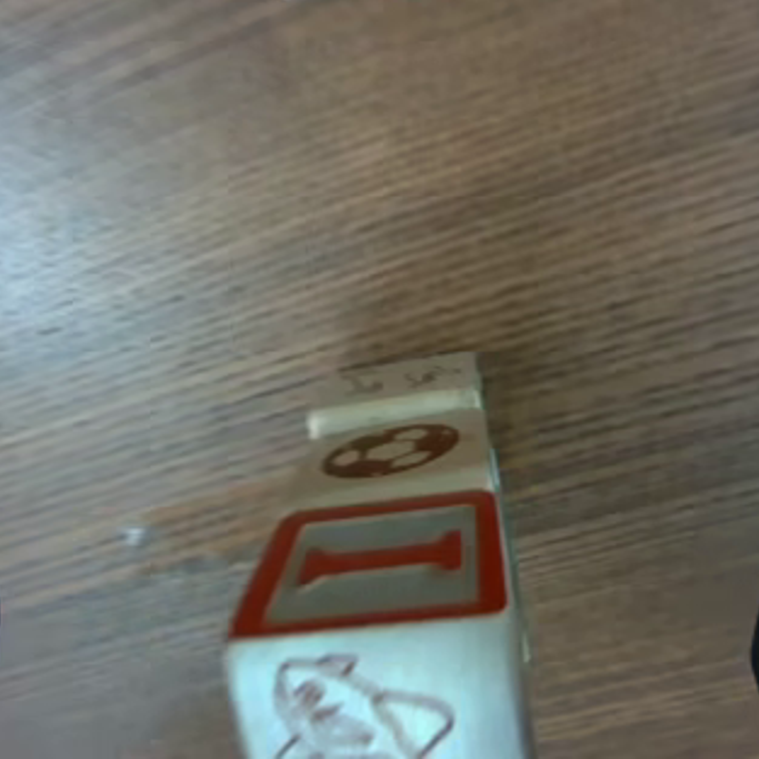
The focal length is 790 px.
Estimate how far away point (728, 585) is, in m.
0.167
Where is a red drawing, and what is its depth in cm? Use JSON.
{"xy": [352, 721], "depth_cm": 7.8}
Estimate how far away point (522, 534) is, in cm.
17.0
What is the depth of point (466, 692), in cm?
7.7
